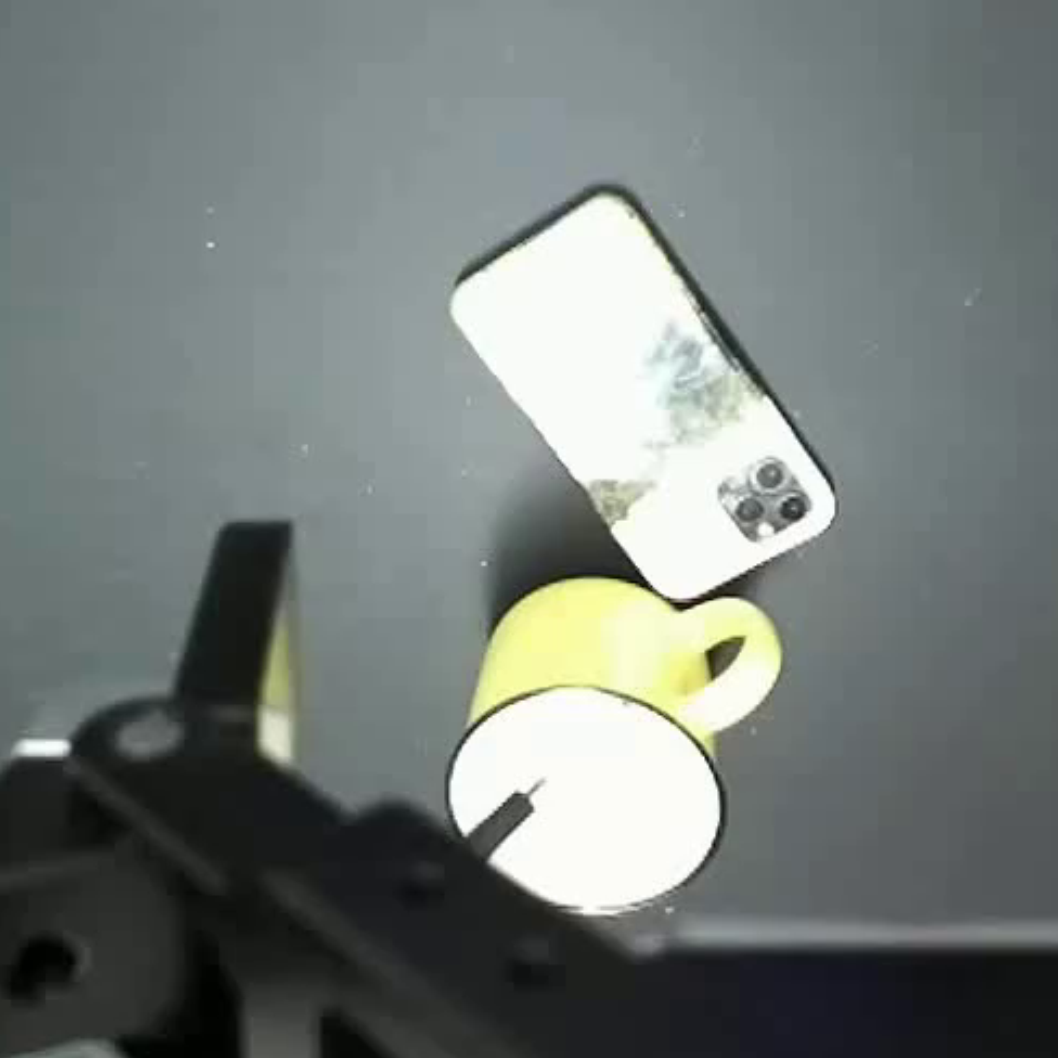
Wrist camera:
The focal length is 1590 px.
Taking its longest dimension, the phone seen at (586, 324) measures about 15.0cm.
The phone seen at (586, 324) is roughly 7.3cm across.
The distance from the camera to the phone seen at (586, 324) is 55.7cm.
